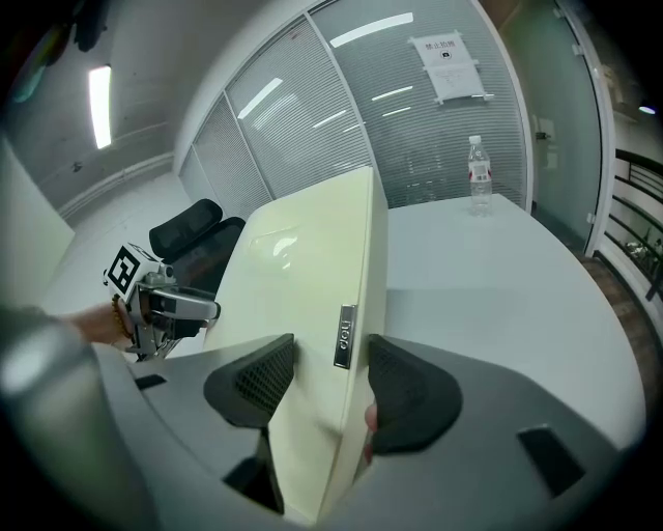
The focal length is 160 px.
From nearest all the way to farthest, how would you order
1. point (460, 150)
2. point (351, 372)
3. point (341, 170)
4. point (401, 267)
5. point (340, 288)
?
1. point (351, 372)
2. point (340, 288)
3. point (401, 267)
4. point (460, 150)
5. point (341, 170)

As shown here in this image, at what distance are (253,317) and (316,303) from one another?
0.067 meters

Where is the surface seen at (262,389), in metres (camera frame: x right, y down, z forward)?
(-0.033, 0.059, 0.058)

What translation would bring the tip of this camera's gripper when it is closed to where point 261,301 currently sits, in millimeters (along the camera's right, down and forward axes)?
(-55, -20, 22)

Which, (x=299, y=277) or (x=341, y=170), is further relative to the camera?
(x=341, y=170)

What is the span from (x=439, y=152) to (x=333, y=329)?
1.223 m

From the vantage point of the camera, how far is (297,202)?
0.150m

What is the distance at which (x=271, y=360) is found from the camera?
7.0 centimetres

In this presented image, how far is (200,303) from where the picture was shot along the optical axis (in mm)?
172

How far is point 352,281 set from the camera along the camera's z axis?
10.0 cm

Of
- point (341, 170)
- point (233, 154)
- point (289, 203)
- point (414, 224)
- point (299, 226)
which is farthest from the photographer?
point (233, 154)

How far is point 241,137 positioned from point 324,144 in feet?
3.183

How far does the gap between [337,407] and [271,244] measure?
0.140 m

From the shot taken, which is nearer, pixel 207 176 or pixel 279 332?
pixel 279 332

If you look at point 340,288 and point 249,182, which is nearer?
point 340,288

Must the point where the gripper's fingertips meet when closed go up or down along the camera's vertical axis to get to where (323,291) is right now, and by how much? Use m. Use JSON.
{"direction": "up", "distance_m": 0.033}

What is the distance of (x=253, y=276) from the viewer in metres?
0.143

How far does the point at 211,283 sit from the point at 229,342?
24.47 inches

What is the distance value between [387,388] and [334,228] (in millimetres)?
109

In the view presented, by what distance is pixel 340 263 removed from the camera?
108 millimetres

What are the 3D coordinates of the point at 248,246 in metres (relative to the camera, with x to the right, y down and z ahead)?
(-0.098, -0.020, 0.169)

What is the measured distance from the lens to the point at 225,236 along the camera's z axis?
2.135 ft

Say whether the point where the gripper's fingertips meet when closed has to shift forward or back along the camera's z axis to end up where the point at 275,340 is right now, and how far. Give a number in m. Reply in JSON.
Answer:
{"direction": "back", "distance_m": 0.023}

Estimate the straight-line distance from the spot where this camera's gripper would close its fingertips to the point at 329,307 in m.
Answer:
0.025

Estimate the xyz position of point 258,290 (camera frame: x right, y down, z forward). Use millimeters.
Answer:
(-68, 25, 134)

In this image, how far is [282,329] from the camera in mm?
111

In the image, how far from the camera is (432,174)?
87.1 cm
